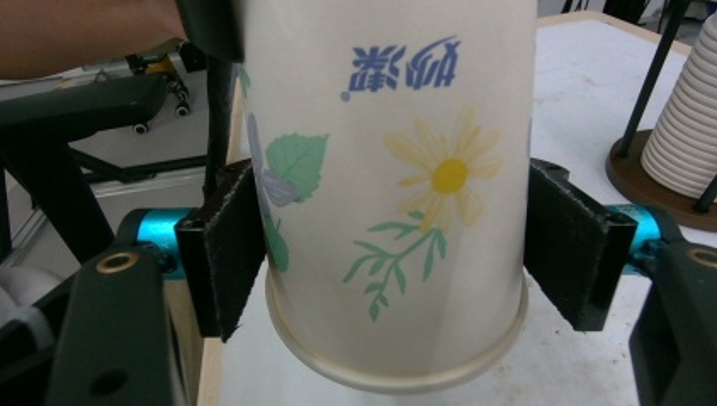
Taking depth into account, the point at (527, 28) and the point at (274, 243) are 0.070 m apart.
Measured from the camera, the point at (19, 109) is 0.360 m away.
The point at (527, 28) lies at roughly 0.069 m from the camera.
Between the point at (417, 63) and the point at (155, 145), the lens is nearest to the point at (417, 63).
From the viewpoint of this photo, the point at (274, 243) is 0.088 m away.
The z-distance from the camera to the point at (260, 28) is 0.066 m.
The point at (675, 284) is at a depth of 0.065 m.
